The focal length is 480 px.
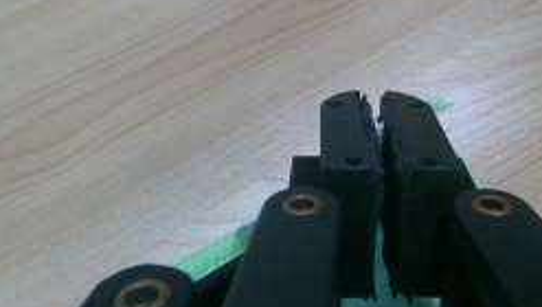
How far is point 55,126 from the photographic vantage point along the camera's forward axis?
162 mm

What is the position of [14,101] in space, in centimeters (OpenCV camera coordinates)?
(-8.2, -1.7, 16.6)

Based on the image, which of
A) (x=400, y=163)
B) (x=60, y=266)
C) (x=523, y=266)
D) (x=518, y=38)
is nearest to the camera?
(x=523, y=266)

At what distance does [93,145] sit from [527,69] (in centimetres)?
15.4

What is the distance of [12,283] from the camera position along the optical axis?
0.144 metres

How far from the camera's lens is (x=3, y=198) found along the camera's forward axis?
154mm

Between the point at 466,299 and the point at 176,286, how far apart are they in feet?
0.148

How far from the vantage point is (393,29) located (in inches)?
6.79

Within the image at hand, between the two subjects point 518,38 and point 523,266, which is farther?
point 518,38

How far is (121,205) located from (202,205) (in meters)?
0.024

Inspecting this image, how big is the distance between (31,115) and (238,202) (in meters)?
0.073

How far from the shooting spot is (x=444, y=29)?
0.172 metres

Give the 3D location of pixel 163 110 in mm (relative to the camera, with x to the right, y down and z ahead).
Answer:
(-35, -14, 163)

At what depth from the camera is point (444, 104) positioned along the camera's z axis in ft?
0.526

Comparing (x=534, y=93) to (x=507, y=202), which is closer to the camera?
(x=507, y=202)

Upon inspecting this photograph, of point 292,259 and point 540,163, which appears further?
point 540,163

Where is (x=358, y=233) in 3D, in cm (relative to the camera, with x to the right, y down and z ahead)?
(1.7, 1.5, 8.8)

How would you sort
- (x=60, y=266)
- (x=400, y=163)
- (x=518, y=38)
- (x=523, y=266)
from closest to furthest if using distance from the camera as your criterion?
1. (x=523, y=266)
2. (x=400, y=163)
3. (x=60, y=266)
4. (x=518, y=38)

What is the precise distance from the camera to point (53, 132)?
16.1 centimetres

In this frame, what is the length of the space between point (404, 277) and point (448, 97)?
9.5 cm

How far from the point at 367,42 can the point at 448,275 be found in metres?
0.111

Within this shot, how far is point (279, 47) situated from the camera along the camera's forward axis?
171 mm

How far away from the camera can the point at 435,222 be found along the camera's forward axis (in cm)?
8.3
